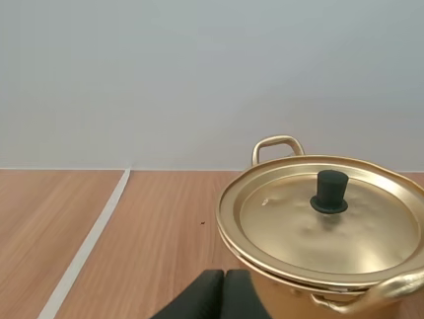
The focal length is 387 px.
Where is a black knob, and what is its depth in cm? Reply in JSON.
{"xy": [329, 193], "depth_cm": 27.5}
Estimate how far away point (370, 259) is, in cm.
24.3
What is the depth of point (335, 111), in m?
0.464
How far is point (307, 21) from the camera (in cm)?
41.0
